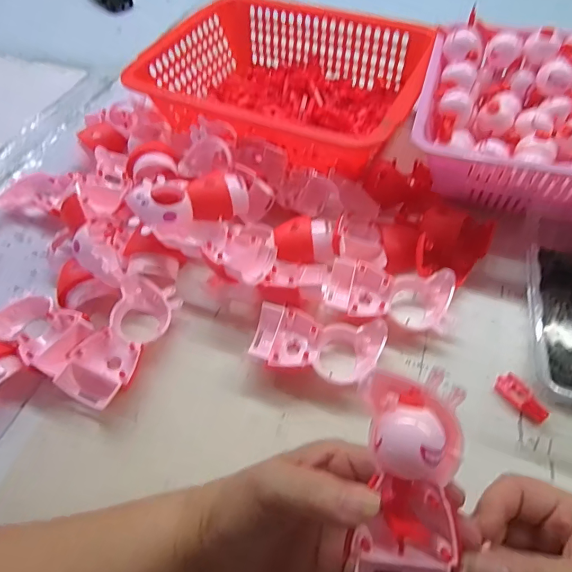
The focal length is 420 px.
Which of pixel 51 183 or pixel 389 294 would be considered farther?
pixel 51 183

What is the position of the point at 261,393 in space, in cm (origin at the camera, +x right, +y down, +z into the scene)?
(-1.8, 8.2, 34.2)

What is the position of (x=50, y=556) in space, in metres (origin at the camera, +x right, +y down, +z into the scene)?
(-0.124, 0.142, 0.252)

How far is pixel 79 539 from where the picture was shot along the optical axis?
0.840 feet

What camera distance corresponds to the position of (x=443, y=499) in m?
0.209

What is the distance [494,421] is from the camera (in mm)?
309

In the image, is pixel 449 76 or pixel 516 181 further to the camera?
pixel 449 76

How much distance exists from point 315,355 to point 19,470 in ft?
0.745

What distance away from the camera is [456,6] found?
3.283 ft

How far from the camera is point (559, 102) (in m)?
0.380

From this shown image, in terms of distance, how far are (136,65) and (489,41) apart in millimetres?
381

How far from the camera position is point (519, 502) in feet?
0.749

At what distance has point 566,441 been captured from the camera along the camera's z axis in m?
0.297

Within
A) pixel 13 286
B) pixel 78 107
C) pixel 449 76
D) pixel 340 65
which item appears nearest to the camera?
pixel 449 76

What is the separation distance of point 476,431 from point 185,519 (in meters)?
0.200

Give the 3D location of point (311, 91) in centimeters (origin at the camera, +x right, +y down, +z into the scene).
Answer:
(3.1, -23.5, 48.9)

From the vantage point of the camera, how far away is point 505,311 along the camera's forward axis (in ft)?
1.150

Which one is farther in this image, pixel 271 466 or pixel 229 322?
pixel 229 322

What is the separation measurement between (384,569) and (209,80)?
1.755 ft

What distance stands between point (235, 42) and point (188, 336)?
408 mm

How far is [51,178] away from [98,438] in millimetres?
278

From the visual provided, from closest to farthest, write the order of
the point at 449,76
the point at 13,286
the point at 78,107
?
the point at 449,76 < the point at 13,286 < the point at 78,107

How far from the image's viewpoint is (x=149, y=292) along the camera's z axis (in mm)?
381
